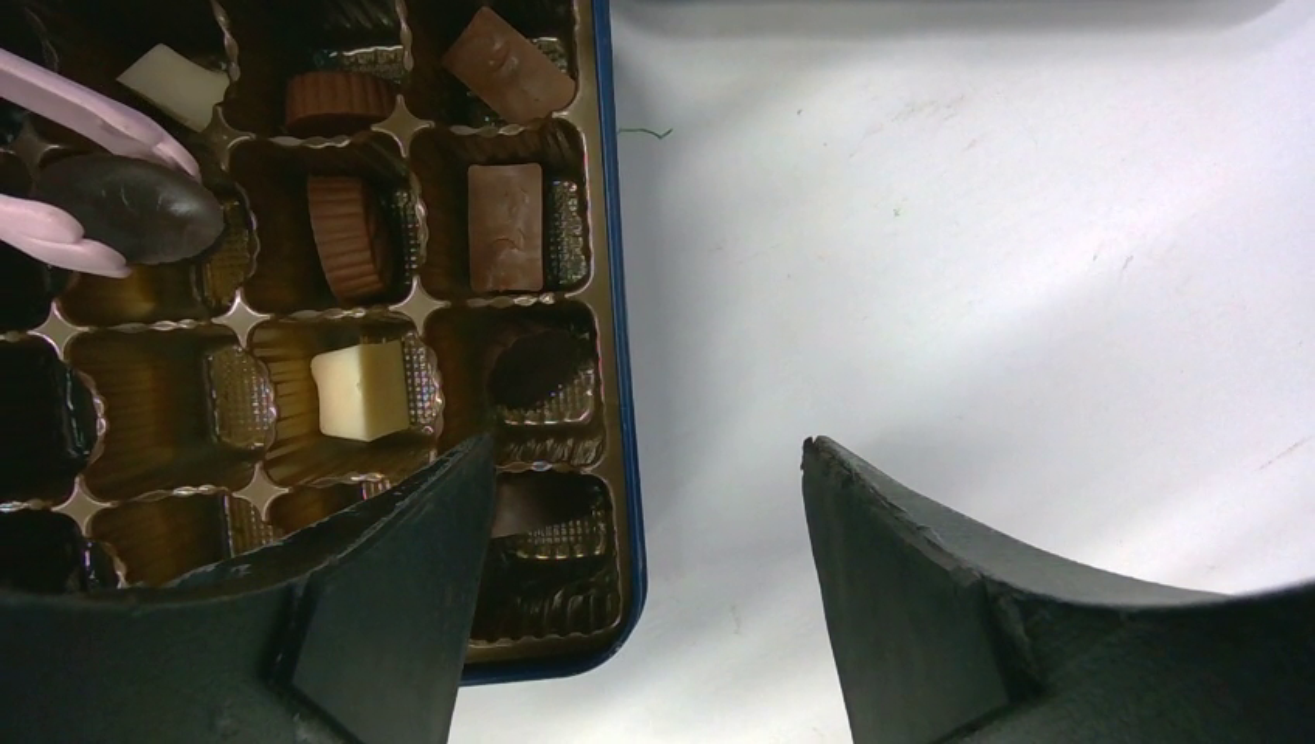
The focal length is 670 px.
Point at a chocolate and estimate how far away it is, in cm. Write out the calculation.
Position in the image: (509, 73)
Opposite edges: (484, 101), (534, 45)
Span in the image = √((534 − 484)² + (101 − 45)²) = 75 px
True span ≈ 2.0 cm
Distance = focal length × true span / span in the image = 670 × 2.0 / 75 = 17.9 cm
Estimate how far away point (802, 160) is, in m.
0.212
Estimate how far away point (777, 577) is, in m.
0.222
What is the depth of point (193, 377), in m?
0.194
